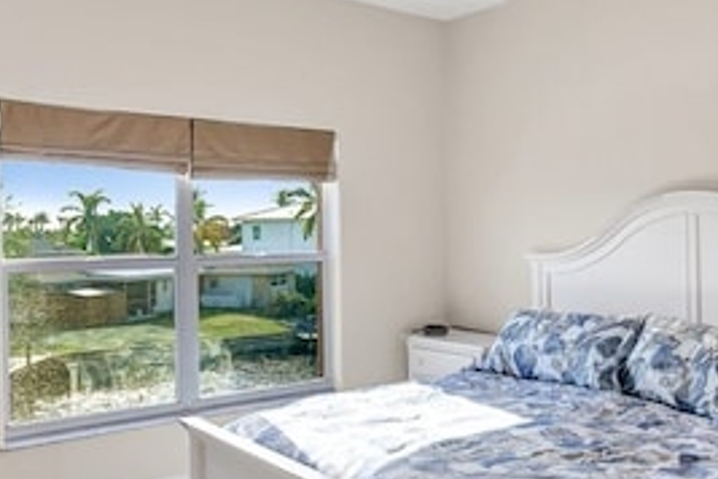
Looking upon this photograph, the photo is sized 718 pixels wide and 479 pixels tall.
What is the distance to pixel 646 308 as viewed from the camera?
3.73 m

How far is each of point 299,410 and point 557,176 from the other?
2014 millimetres

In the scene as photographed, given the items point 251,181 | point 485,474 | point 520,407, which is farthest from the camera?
point 251,181

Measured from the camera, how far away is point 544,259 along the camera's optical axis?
422 cm

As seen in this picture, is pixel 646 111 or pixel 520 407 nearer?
pixel 520 407

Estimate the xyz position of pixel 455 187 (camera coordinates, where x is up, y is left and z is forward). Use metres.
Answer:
(0.31, -0.59, 4.92)

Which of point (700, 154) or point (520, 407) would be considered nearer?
point (520, 407)

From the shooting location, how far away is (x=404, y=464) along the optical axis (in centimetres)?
241

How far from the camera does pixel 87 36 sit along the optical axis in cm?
368

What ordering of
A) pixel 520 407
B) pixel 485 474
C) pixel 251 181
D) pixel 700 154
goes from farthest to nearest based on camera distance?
pixel 251 181 → pixel 700 154 → pixel 520 407 → pixel 485 474

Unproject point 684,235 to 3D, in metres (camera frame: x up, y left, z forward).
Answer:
(0.02, -1.44, 3.58)

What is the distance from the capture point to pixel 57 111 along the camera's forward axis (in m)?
3.58

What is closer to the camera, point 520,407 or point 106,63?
point 520,407

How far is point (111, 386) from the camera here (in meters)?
3.93

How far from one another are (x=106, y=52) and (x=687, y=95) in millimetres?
2623

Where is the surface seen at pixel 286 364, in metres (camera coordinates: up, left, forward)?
(-0.69, 0.39, 4.50)

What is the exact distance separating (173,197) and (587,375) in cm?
213

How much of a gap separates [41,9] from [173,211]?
108 centimetres

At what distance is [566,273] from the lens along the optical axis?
162 inches

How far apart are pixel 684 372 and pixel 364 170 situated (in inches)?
85.5

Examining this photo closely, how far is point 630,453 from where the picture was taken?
2470 millimetres

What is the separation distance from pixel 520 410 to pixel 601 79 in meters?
1.88

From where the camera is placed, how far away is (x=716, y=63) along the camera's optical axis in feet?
11.7
